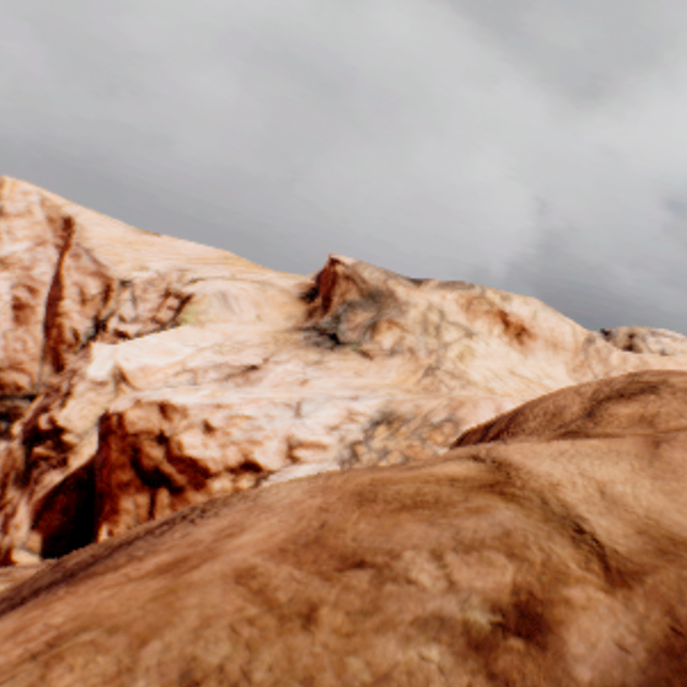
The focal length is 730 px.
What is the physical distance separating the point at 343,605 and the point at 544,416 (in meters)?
5.33

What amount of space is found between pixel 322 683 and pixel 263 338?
115 ft

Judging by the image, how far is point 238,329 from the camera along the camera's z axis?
38.3 m

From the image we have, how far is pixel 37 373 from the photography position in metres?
41.8

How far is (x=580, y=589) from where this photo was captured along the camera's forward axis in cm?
324

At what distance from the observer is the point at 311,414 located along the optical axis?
26.3 meters

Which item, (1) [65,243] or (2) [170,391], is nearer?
(2) [170,391]

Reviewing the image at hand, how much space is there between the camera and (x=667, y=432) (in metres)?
5.16

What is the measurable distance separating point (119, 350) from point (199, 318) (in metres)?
5.43

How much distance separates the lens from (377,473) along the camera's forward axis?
5.42m

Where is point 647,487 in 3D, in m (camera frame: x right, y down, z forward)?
(1.81, 0.87, 4.17)

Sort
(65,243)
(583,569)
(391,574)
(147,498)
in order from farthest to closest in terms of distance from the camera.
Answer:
(65,243) > (147,498) > (391,574) > (583,569)

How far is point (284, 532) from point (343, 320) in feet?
111

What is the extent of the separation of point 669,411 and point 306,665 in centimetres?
432

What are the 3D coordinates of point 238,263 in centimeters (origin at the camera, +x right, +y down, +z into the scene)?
(-580, -481, 4521)

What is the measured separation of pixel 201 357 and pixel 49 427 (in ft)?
22.2

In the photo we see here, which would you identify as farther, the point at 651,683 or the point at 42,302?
the point at 42,302

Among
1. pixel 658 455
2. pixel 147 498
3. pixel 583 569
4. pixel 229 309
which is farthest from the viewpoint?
pixel 229 309

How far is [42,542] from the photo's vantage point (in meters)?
29.2

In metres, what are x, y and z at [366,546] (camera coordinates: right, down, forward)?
(0.16, 1.06, 4.00)

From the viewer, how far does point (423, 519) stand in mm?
4107

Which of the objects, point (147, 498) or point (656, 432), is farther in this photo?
point (147, 498)

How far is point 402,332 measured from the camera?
35391mm
